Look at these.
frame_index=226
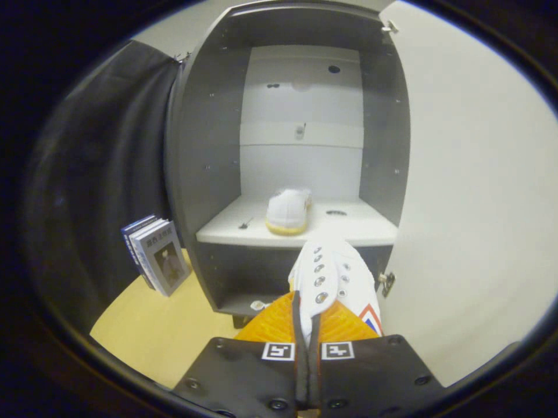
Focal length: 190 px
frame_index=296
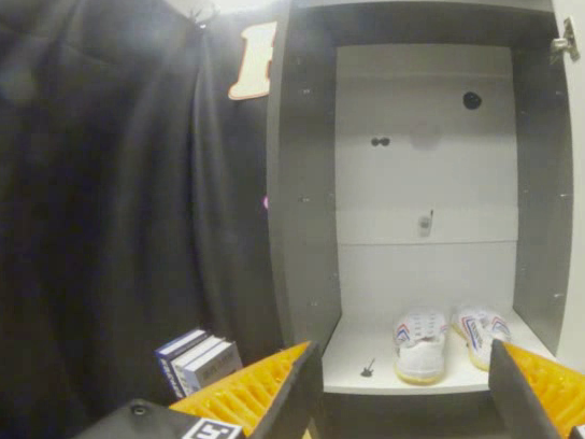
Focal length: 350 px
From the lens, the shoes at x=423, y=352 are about 37.3 cm away.
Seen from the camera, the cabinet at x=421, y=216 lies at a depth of 61.3 cm.
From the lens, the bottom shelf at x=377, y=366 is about 43.5 cm away.
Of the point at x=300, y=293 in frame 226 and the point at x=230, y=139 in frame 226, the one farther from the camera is the point at x=230, y=139 in frame 226.
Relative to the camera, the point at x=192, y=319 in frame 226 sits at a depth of 41.5 cm.
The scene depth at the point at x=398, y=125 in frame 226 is 25.7 cm.
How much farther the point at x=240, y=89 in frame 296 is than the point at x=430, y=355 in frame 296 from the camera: 55.4 cm.
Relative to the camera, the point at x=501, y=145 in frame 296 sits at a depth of 54.5 cm.
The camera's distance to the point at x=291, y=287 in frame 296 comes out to 41.5 cm.
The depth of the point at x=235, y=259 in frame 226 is 45.3 cm.
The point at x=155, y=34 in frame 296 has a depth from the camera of 85.5 cm.
